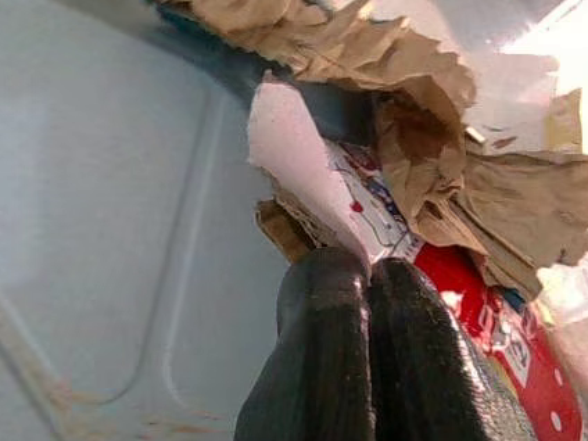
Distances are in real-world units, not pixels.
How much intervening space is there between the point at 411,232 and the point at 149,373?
0.064 meters

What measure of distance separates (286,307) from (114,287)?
40 mm

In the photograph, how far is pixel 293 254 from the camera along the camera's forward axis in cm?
12.4

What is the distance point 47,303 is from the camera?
0.094 meters

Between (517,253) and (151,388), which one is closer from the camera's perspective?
(151,388)

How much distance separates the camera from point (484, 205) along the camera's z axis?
151 millimetres

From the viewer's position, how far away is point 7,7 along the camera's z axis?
12.3 cm

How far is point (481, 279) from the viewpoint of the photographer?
14.0 cm

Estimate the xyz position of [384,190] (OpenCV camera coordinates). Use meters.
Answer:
(0.021, -0.007, 0.131)

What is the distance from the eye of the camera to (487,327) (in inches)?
5.35

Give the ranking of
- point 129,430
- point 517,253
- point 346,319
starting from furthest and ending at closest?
point 517,253, point 129,430, point 346,319

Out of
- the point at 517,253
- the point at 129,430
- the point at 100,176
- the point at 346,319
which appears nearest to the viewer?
the point at 346,319

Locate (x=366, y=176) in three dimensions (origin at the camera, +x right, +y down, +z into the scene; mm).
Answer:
(17, -10, 131)

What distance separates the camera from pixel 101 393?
91mm

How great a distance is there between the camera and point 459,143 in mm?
141

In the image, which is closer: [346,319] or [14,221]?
[346,319]

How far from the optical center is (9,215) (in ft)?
0.321

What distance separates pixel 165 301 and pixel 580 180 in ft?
0.420

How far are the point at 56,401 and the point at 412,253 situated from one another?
75 millimetres

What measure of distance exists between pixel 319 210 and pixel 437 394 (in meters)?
0.043

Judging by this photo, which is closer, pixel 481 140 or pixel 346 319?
pixel 346 319

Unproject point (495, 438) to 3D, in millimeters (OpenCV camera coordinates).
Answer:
(22, 23, 59)

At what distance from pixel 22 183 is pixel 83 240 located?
1.4 cm
